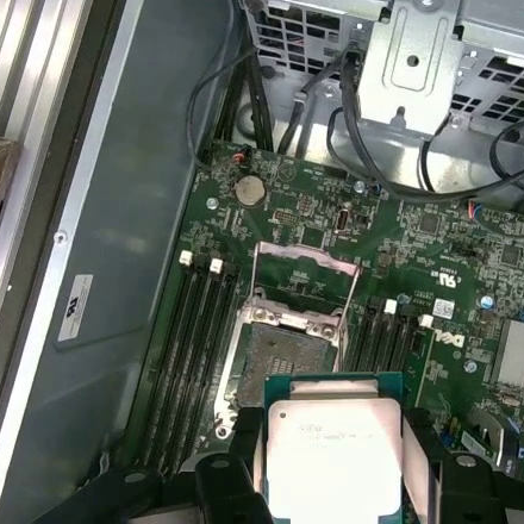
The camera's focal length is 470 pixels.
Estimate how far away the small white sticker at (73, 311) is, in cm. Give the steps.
True span ≈ 3.1 cm
Opposite edges: (66, 340), (84, 274)
Span in the image = √((84 − 66)² + (340 − 274)²) = 68 px
Depth = focal length × true span / span in the image = 470 × 3.1 / 68 = 21.4 cm
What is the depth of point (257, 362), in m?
0.31
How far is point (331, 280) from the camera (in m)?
0.32
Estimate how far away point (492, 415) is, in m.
0.26
